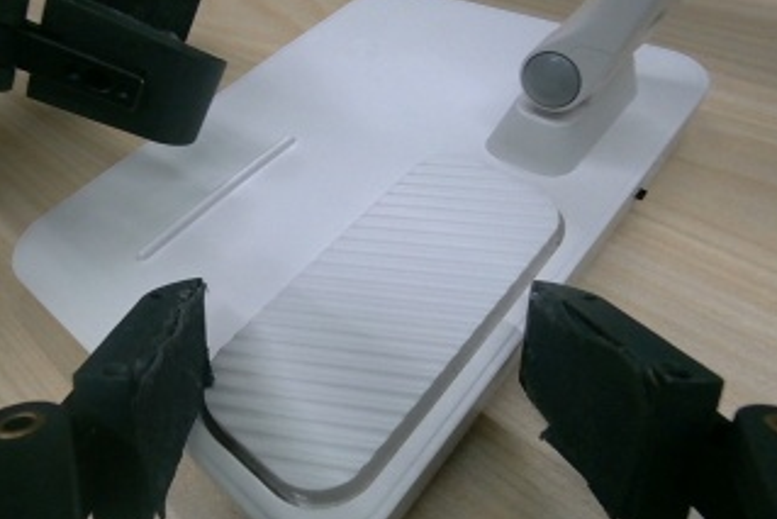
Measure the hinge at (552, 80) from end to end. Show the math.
Physical size ≈ 1.2 cm
Opposite edges: (522, 80), (580, 80)
Size in pixels = 580 − 522 = 58 px
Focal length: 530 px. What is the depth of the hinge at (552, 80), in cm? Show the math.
Depth = focal length × physical size ÷ size in pixels = 530 × 1.2 ÷ 58 = 11.0 cm
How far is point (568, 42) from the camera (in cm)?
11.0
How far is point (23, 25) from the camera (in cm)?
10.5
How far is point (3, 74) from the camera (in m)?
0.107
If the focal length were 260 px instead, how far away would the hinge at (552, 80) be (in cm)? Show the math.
Depth = focal length × physical size ÷ size in pixels = 260 × 1.2 ÷ 58 = 5.4 cm
